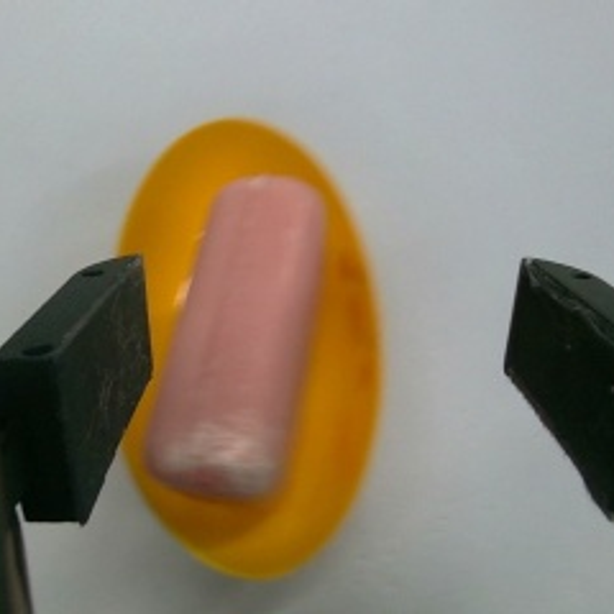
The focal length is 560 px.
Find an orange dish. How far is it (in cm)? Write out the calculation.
Pixel: (349, 385)
Endpoints: (245, 121), (256, 576)
Apparent span = sqrt((256 - 245)^2 + (576 - 121)^2) = 455 px
True span ≈ 12.8 cm
Distance from the camera = focal length * true span / apparent span = 560 * 12.8 / 455 = 15.8 cm
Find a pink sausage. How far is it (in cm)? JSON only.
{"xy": [246, 336], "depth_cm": 12.1}
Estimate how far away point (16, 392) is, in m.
0.07
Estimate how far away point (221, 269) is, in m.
0.13
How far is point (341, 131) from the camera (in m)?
0.24
